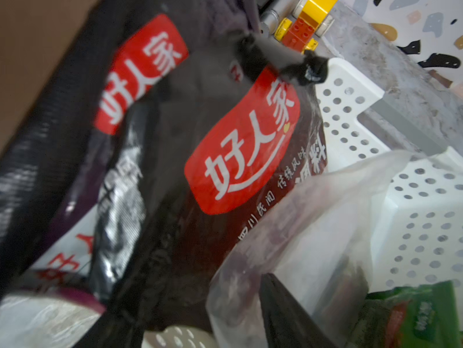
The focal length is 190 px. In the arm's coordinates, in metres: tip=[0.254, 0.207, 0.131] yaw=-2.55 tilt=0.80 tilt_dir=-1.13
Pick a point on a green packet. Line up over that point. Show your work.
Green packet: at (407, 317)
Going straight down, the gripper lands at: (188, 261)
Offset right in the picture: about 0.147 m
Offset up in the picture: about -0.027 m
Picture right, in the arm's axes = (cos(yaw), sin(yaw)) = (cos(-2.55), sin(-2.55)) = (-0.830, -0.558)
Picture up, in the arm's axes = (-sin(yaw), cos(yaw)) = (0.558, -0.830)
Move = offset right * picture right + offset up * picture up = 0.147 * (-0.830, -0.558) + (-0.027) * (0.558, -0.830) = (-0.137, -0.060) m
New position = tip + move = (0.254, 0.207) + (-0.137, -0.060) = (0.117, 0.147) m
Distance to move = sqrt((-0.137)^2 + (-0.060)^2) = 0.150 m
Lined up to begin with (within 0.02 m)? 0.150 >= 0.02, so no
